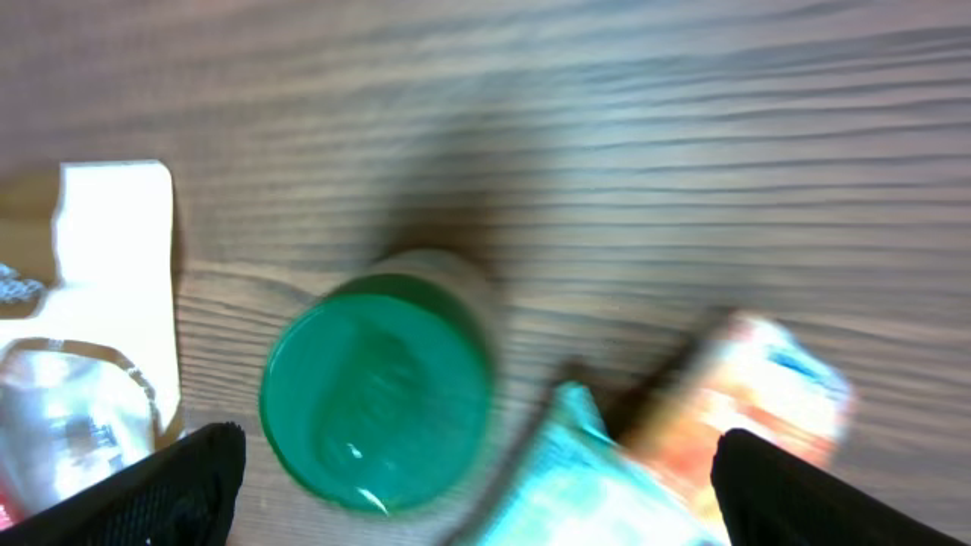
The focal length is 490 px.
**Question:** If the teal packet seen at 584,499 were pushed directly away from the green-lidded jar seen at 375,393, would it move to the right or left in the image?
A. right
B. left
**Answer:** A.

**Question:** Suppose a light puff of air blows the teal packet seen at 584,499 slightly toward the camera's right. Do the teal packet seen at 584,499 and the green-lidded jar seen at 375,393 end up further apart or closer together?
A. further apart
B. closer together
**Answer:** A.

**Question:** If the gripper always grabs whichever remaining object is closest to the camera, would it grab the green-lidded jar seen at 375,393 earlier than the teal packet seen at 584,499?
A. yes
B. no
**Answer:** A.

